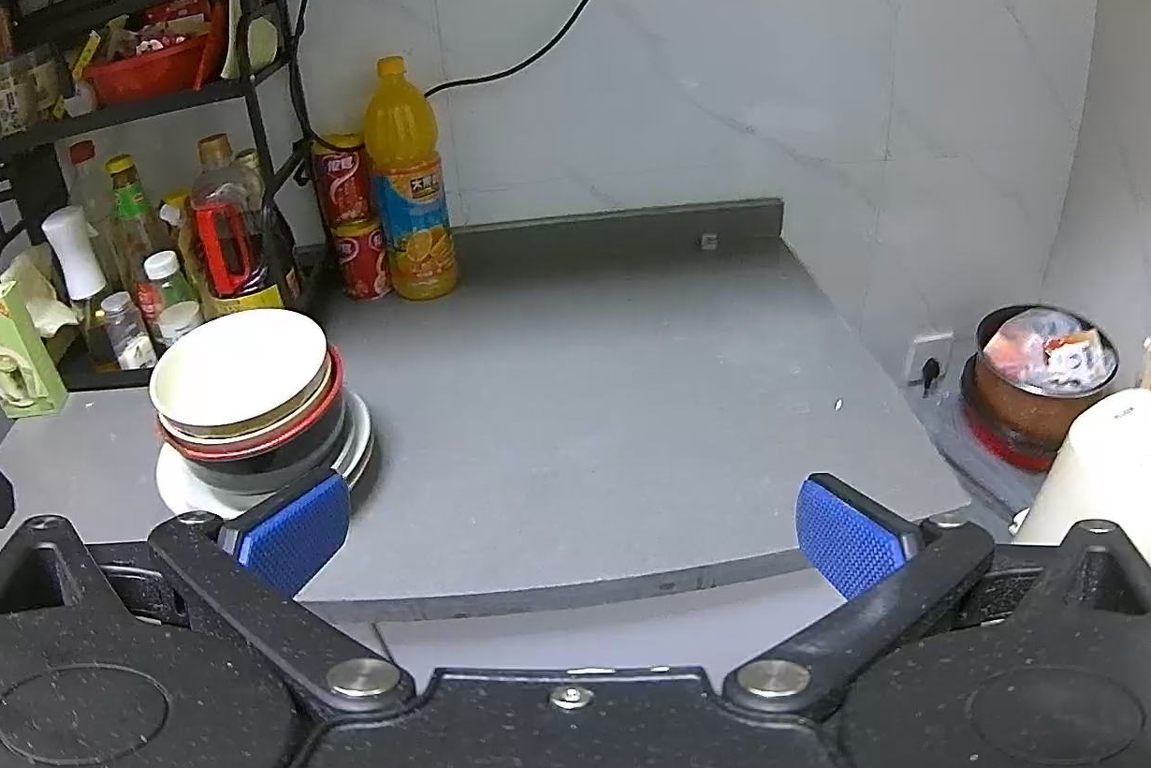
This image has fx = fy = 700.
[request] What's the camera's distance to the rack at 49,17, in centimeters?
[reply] About 61.0 centimeters
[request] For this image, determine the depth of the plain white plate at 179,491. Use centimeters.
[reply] About 49.6 centimeters
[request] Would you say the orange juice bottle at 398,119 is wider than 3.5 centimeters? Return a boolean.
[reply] True
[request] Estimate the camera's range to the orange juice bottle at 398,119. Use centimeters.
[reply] About 68.9 centimeters
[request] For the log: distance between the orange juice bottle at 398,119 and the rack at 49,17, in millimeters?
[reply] About 486 millimeters
